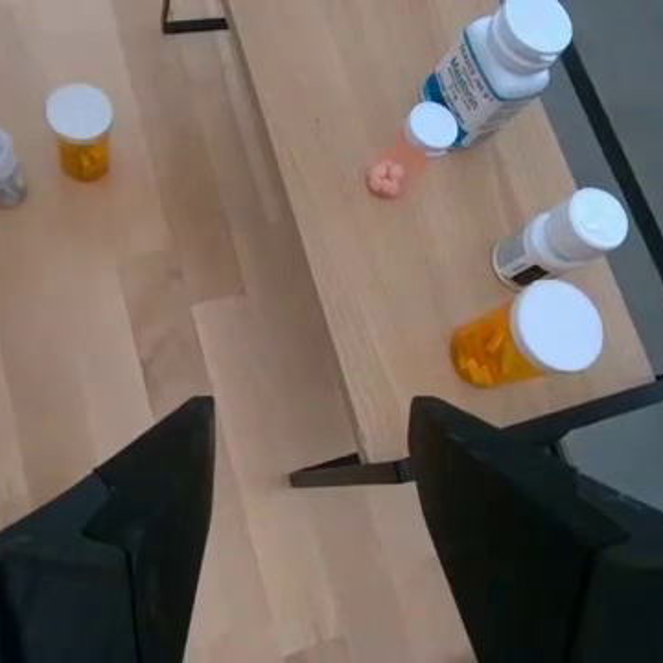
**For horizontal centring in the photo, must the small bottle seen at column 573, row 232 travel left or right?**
Left

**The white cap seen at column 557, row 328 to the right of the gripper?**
Yes

